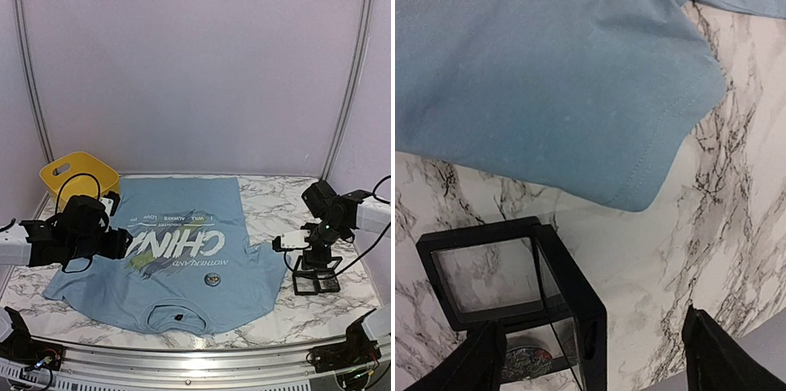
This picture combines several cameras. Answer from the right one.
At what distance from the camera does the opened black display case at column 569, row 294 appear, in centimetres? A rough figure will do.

9 cm

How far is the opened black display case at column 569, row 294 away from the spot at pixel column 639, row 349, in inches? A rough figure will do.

7 in

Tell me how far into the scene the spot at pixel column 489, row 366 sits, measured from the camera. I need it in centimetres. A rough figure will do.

8 cm

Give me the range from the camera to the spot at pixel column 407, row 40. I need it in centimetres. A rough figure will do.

10 cm

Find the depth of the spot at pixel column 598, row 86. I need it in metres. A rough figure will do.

0.13 m

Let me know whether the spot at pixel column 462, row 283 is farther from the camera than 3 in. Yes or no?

yes

